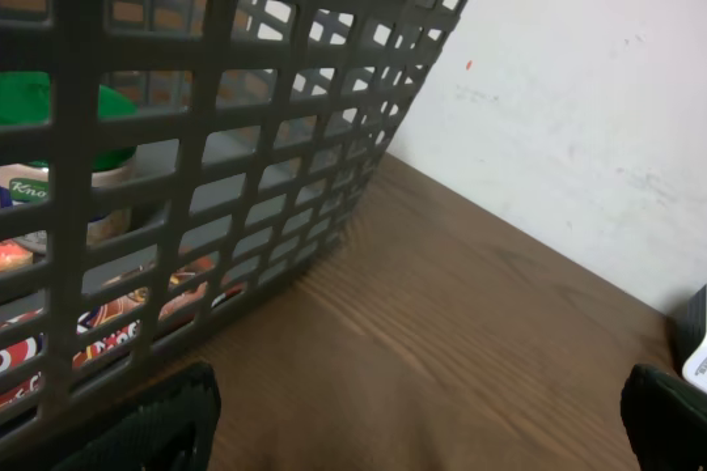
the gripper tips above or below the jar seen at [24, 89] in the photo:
below
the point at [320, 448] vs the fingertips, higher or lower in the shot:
lower
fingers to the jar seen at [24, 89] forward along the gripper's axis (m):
0.161
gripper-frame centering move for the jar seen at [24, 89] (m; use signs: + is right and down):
[-0.207, -0.044]
